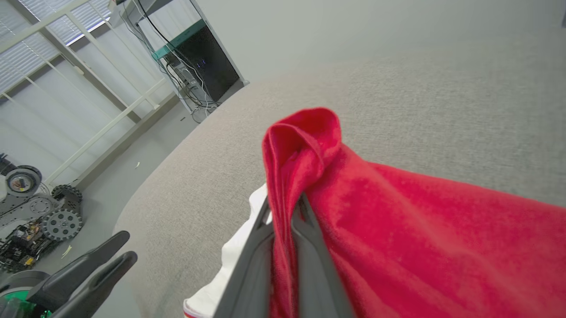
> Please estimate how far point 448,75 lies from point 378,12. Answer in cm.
approximately 39.9 centimetres
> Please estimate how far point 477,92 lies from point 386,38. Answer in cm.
approximately 45.2 centimetres
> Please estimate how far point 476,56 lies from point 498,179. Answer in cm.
approximately 19.1 centimetres
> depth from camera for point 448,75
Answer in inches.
approximately 9.2 inches
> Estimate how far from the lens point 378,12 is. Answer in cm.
approximately 51.1 centimetres
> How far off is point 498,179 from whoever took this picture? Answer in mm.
approximately 133 millimetres
